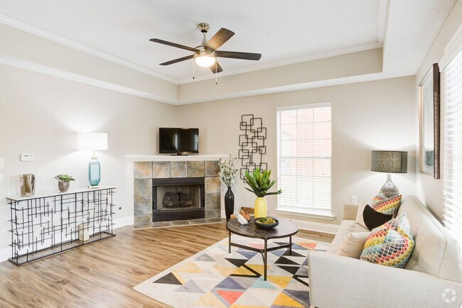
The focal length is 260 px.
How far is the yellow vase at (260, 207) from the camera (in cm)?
324.2
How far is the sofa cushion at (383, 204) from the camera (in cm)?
282.6
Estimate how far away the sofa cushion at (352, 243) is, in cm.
188.4
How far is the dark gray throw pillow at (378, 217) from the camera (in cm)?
274.2
